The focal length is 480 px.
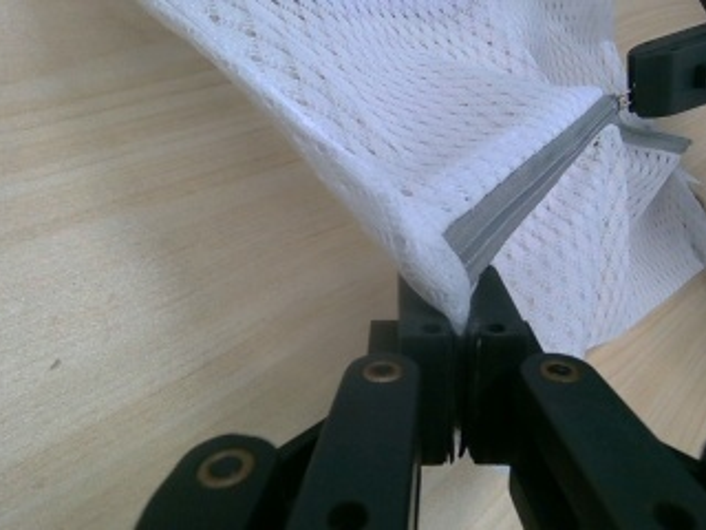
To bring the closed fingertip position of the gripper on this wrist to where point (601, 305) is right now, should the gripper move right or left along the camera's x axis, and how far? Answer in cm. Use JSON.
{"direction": "right", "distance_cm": 8.3}

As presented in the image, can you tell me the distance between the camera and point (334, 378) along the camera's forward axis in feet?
0.463

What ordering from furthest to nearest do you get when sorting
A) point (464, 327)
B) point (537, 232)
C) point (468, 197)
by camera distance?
1. point (537, 232)
2. point (468, 197)
3. point (464, 327)

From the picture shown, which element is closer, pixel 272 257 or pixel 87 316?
pixel 87 316

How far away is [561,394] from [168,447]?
0.094 m

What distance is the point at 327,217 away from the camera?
15.5cm

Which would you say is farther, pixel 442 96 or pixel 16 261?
pixel 442 96

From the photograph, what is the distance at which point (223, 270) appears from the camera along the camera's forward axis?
0.445 ft

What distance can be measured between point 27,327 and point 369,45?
0.138 m

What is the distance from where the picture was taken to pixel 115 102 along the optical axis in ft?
0.445

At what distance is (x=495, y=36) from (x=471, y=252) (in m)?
0.154

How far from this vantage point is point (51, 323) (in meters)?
0.115

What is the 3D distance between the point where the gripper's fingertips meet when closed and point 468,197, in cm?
2.5

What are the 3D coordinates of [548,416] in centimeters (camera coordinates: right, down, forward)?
(2.5, 1.9, 5.9)

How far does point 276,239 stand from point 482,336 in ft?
0.277

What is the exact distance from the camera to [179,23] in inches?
4.20

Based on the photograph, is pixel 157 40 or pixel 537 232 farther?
pixel 537 232

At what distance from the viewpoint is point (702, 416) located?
225 millimetres

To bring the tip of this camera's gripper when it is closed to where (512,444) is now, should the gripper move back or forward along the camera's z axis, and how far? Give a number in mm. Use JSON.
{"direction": "back", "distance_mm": 34}

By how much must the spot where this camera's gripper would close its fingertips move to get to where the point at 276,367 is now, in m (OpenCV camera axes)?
(-0.041, 0.021, 0.023)

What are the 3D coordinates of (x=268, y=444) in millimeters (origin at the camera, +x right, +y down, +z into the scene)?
(-11, 23, 61)

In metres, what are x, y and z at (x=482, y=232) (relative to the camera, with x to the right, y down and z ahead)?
(0.029, -0.007, 0.106)

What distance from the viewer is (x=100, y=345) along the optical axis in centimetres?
11.8

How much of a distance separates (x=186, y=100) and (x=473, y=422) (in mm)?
121

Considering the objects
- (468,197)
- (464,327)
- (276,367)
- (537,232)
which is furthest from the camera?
(537,232)

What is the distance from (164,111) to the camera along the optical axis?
0.463 ft

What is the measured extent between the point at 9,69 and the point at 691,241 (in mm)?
309
